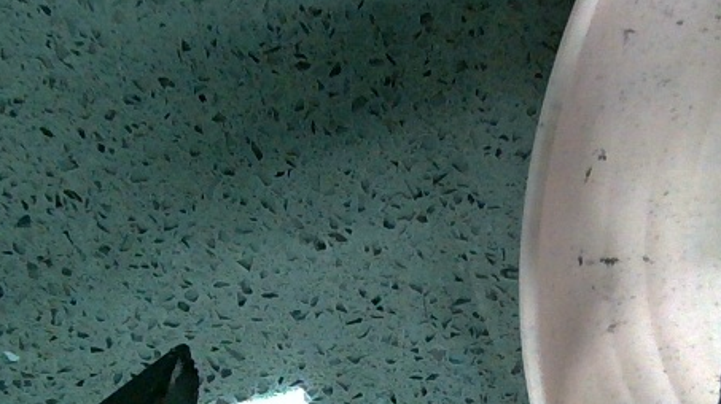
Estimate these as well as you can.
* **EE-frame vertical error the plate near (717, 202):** 1.4 cm up
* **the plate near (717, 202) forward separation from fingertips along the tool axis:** 3.2 cm
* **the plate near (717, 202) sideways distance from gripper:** 5.3 cm right
